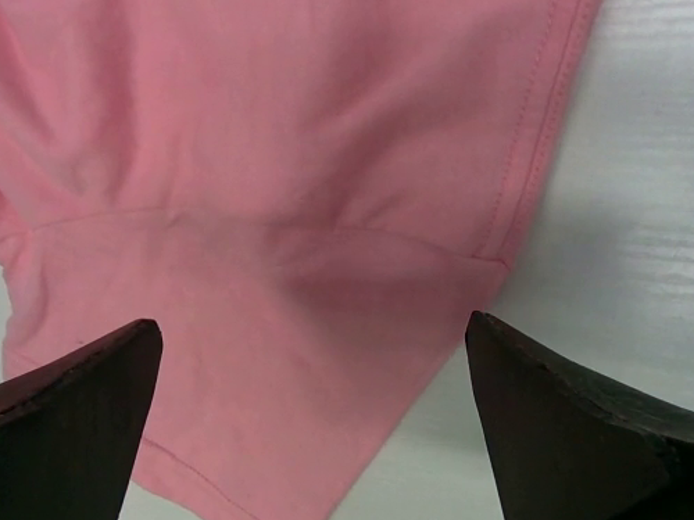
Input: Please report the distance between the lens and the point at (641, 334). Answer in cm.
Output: approximately 16.2 cm
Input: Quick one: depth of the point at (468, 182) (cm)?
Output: approximately 16.3 cm
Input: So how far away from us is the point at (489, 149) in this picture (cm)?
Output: approximately 15.8 cm
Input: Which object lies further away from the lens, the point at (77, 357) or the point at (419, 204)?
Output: the point at (419, 204)
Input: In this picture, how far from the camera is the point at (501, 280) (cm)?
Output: approximately 16.9 cm
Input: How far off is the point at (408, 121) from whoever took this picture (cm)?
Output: approximately 16.3 cm
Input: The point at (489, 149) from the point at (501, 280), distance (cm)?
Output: approximately 4.0 cm
